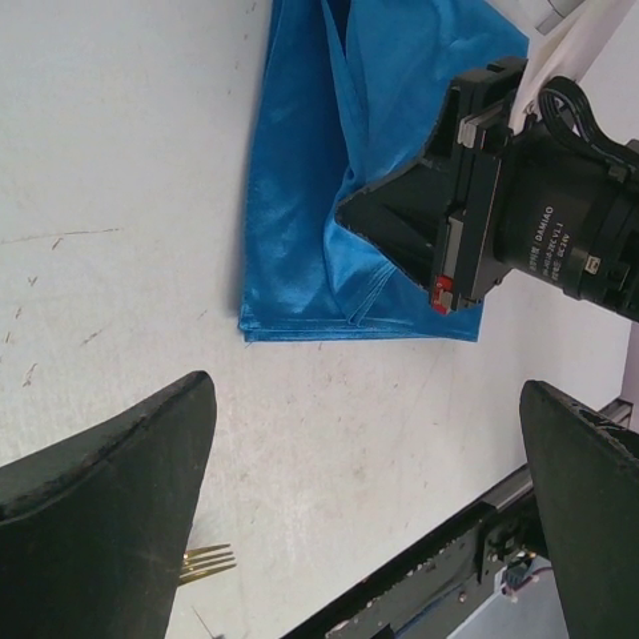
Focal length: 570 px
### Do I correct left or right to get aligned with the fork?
left

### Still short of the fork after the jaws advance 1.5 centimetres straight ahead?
yes

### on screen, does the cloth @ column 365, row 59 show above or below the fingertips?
above

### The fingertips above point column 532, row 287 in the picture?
no

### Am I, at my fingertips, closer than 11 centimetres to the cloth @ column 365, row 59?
no

